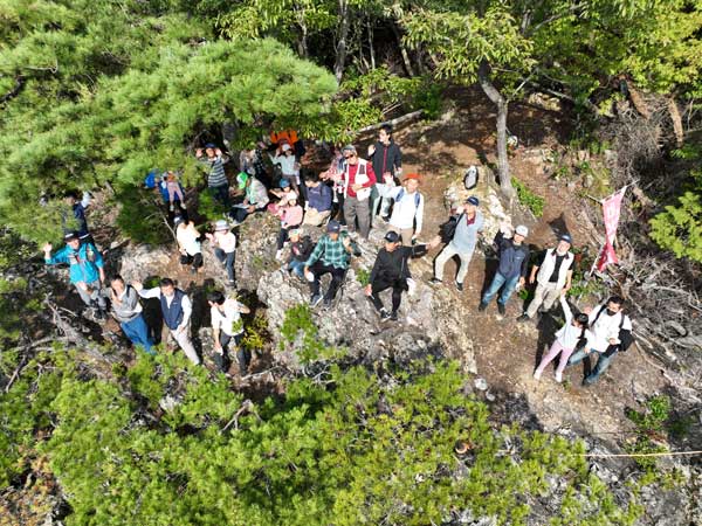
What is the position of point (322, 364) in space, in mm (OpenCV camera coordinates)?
(-591, 2087, 8312)

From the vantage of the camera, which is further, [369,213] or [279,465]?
[369,213]

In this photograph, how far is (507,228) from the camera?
10.2 m

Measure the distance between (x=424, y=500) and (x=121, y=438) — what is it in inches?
159

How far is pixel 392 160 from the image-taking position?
356 inches

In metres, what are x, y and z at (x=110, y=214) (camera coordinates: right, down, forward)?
(-7.59, -1.53, 12.72)

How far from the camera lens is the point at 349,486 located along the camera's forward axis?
5.20 m

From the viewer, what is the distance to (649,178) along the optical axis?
11516 millimetres

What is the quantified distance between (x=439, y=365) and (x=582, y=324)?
10.3 feet

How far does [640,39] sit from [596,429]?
8105 mm

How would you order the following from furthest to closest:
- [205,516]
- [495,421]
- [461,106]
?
[461,106] > [495,421] > [205,516]

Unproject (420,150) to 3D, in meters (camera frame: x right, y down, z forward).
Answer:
(2.22, -3.59, 12.83)

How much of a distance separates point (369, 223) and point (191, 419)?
17.7 feet

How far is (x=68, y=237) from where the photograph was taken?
7609 millimetres

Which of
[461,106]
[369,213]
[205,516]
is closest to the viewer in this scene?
[205,516]

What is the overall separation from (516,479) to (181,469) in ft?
13.6

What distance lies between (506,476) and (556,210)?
8414mm

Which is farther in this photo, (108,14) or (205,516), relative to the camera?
(108,14)

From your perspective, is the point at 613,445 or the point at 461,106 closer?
the point at 613,445

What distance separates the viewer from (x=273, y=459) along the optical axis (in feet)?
16.8

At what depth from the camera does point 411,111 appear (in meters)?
14.3

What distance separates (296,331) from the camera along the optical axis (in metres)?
8.76

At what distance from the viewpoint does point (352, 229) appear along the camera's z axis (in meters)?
9.45
